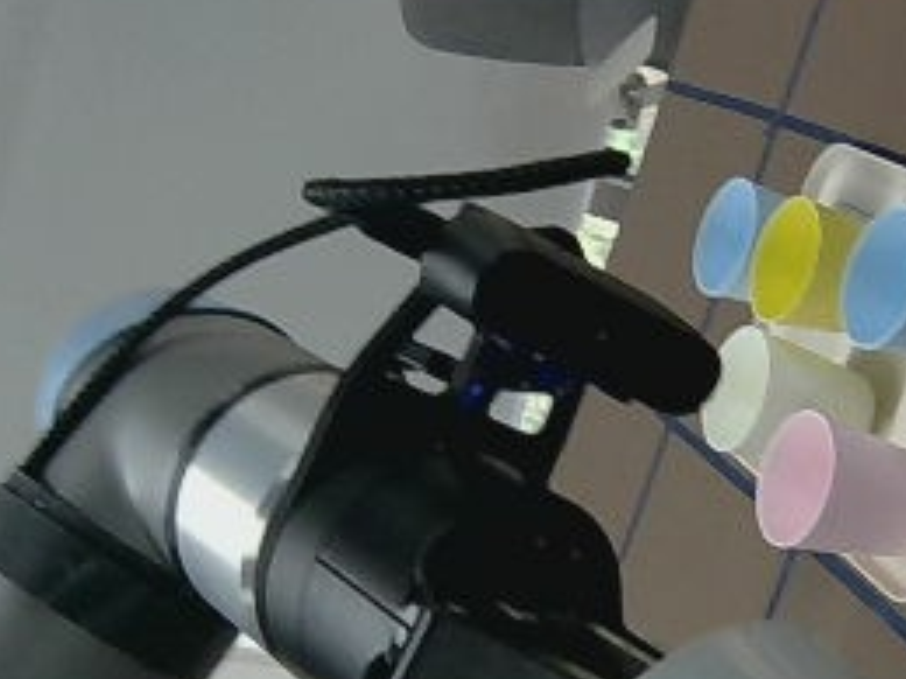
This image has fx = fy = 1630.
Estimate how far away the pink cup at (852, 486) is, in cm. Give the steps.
Actual size ≈ 6.4 cm
Opposite edges: (847, 550), (858, 431)
Size in the image = √((858 − 847)² + (550 − 431)²) = 120 px
Depth = focal length × actual size ÷ size in the image = 1630 × 6.4 ÷ 120 = 86.9 cm
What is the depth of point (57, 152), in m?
2.23
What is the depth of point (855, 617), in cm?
95.7
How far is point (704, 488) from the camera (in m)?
1.17
